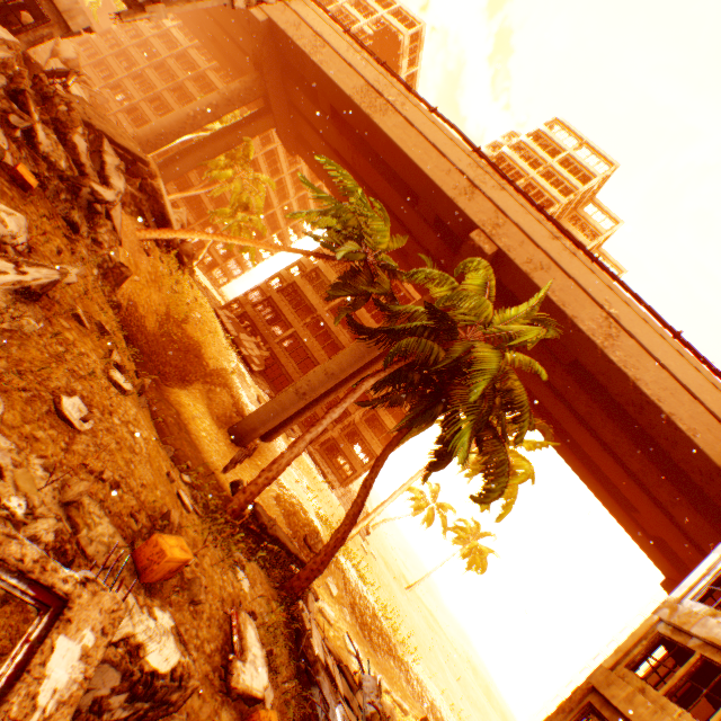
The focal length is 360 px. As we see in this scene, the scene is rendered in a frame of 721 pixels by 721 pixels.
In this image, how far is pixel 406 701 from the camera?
17.6 m

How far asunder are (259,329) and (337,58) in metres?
23.0

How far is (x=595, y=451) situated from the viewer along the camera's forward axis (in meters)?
22.9

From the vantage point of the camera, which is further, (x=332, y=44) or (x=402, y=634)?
(x=332, y=44)

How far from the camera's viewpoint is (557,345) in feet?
67.1

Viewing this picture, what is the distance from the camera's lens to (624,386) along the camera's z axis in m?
17.6

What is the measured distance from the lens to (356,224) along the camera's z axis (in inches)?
564

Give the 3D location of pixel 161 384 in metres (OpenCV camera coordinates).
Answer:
(-8.92, 1.09, 16.17)

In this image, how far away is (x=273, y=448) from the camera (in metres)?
23.8

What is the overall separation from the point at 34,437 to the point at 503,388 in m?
12.3

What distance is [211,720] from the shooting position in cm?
426

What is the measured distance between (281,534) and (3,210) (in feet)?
41.3

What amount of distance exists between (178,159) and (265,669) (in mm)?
35734

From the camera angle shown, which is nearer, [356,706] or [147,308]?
[356,706]

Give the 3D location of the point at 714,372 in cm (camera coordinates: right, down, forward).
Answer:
(1662, 55, 1691)

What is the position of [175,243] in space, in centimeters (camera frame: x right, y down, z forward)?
(-912, -574, 1775)

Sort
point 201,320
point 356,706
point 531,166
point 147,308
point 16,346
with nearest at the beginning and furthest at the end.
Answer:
point 16,346 → point 356,706 → point 147,308 → point 201,320 → point 531,166

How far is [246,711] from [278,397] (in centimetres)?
1647

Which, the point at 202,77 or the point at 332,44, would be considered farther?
the point at 202,77

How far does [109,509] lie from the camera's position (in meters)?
4.47

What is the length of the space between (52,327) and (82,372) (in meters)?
0.78

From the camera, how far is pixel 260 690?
5.11 m

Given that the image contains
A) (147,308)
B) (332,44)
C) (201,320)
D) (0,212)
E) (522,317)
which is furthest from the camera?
(332,44)
